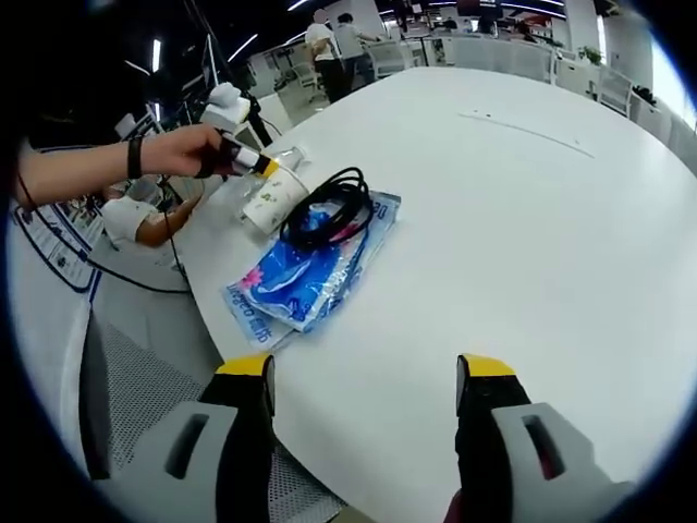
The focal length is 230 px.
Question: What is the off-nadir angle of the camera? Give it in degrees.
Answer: 40 degrees

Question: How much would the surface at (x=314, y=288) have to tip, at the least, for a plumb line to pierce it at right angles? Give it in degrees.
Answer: 11 degrees

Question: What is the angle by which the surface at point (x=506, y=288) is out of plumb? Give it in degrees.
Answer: 90 degrees

